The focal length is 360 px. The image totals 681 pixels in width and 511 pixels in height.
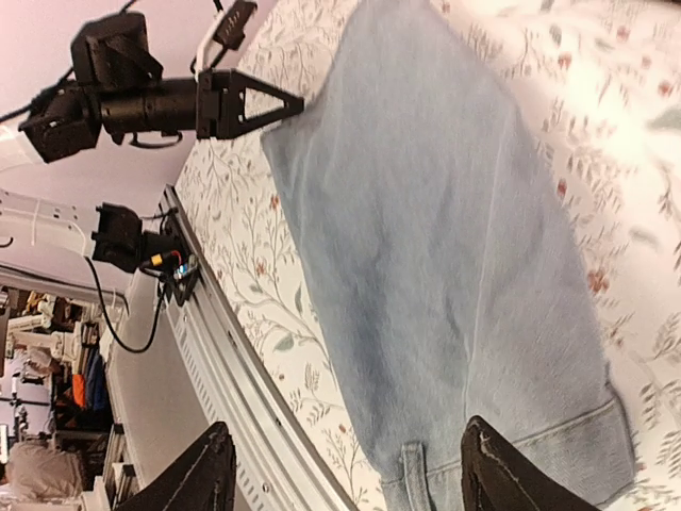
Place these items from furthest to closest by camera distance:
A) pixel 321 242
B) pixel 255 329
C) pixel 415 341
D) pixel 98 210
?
pixel 98 210 > pixel 255 329 > pixel 321 242 > pixel 415 341

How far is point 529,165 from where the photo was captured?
19.6cm

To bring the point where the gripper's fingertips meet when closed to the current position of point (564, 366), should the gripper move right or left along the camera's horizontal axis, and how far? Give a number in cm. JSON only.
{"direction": "right", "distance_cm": 12.1}

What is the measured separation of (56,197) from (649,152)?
87.1cm

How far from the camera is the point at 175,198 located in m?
0.646

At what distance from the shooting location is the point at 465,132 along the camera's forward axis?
228mm

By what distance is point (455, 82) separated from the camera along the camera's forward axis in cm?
23.4

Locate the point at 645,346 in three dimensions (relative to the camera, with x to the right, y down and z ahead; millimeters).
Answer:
(164, 50, 145)

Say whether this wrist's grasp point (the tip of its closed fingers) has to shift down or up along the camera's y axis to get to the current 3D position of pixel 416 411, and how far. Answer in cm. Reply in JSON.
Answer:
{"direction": "down", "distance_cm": 5.3}

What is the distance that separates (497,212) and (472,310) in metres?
0.061

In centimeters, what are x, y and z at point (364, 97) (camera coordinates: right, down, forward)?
(1.9, -13.6, 29.7)

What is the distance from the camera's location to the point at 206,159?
57.7cm

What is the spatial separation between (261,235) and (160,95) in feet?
0.623

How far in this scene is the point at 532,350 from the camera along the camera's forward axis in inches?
7.16

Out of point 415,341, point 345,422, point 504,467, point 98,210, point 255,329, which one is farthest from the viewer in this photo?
point 98,210

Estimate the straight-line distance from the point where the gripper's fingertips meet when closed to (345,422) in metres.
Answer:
0.197

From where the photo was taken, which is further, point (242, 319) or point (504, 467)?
point (242, 319)

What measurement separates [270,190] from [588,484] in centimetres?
40.3

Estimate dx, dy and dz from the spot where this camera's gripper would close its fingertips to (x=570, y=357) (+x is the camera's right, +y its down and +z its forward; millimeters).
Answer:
(124, 5, 74)

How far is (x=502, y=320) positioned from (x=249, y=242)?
0.307 m

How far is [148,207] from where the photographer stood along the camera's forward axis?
707 millimetres

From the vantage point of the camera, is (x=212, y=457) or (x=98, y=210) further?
(x=98, y=210)

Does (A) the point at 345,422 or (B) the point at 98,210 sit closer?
(A) the point at 345,422

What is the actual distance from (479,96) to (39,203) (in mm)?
538

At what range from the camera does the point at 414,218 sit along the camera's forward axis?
252mm

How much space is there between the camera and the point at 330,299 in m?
0.292

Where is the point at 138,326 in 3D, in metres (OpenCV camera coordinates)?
(-0.416, 0.149, 0.654)
